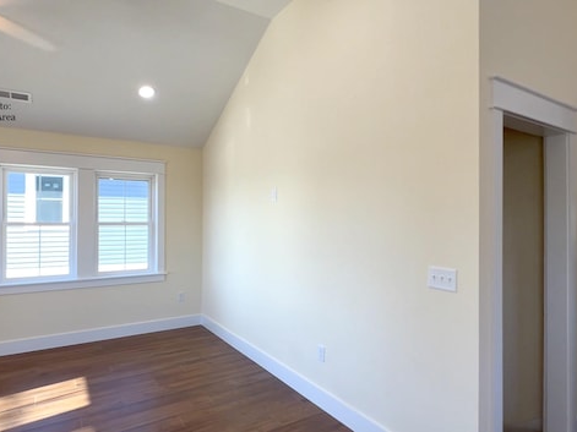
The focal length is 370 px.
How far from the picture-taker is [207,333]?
4.63 meters

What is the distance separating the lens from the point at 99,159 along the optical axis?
170 inches

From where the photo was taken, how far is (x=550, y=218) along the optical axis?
8.20ft

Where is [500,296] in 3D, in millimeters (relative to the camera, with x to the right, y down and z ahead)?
(1087, 416, 1919)

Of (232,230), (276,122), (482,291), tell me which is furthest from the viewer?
(232,230)

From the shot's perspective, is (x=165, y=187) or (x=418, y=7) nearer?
(x=418, y=7)

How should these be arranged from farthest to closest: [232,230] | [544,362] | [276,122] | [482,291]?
1. [232,230]
2. [276,122]
3. [544,362]
4. [482,291]

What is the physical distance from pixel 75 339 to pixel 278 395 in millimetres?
2656

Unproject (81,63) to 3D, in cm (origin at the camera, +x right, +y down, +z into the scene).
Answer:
(-195, -144, 340)

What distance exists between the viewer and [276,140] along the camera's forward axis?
3404mm

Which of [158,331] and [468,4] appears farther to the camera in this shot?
[158,331]

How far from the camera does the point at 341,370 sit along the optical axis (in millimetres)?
2681

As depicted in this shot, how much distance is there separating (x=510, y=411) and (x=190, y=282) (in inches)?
148

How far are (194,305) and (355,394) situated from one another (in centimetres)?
302

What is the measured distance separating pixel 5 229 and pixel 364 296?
3852 mm

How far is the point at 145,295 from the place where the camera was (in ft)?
15.2

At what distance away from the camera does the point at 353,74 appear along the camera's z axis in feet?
8.44

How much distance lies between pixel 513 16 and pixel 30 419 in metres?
4.08

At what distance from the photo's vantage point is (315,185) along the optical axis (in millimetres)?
2937

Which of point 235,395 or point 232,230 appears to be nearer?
point 235,395

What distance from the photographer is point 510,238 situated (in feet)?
8.73

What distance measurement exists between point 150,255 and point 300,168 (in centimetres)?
270

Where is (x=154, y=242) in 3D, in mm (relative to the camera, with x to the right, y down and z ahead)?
(-1754, 352, 4747)
